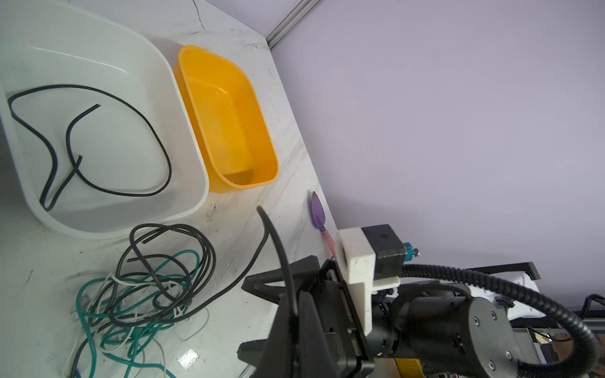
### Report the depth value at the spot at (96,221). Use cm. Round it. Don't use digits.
twenty-four centimetres

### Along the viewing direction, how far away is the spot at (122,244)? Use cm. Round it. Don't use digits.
twenty-five centimetres

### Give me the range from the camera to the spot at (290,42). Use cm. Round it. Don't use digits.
seventy-five centimetres

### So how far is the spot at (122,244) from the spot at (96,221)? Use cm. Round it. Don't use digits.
four centimetres

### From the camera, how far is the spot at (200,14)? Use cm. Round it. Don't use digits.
fifty centimetres

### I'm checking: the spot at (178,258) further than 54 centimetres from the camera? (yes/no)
no

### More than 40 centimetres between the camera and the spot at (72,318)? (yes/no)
no

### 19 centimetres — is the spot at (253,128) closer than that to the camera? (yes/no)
no

